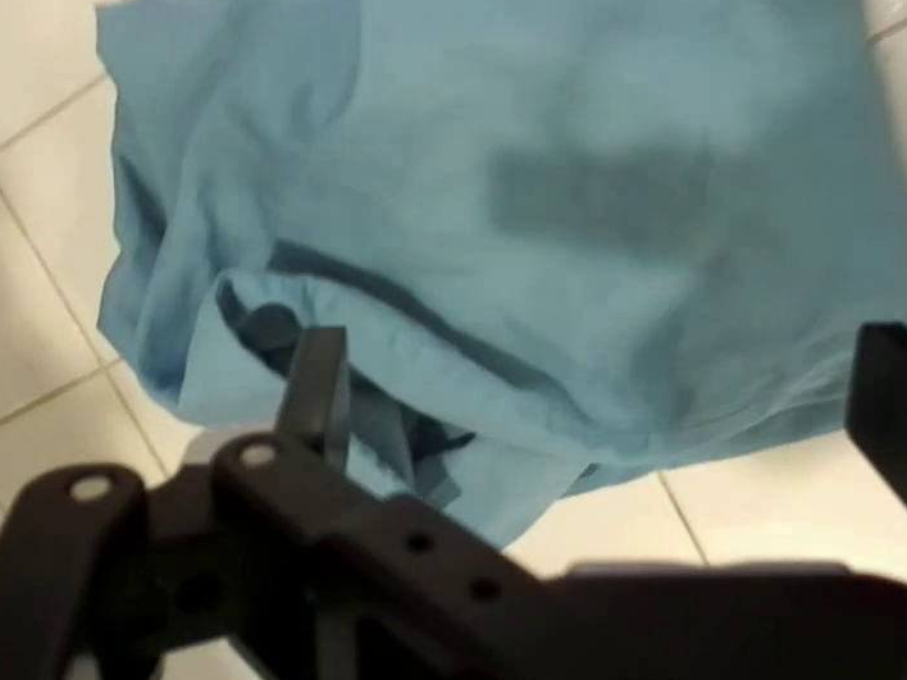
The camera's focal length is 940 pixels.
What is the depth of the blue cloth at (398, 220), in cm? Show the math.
Actual span: about 29.4 cm
Endpoints: (101, 323), (870, 59)
Span in the image = sqrt((870 - 101)^2 + (323 - 59)^2) = 813 px
Depth = focal length * actual span / span in the image = 940 * 29.4 / 813 = 34.0 cm
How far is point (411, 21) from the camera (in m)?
0.312
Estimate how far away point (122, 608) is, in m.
0.104
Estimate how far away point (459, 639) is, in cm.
7.9
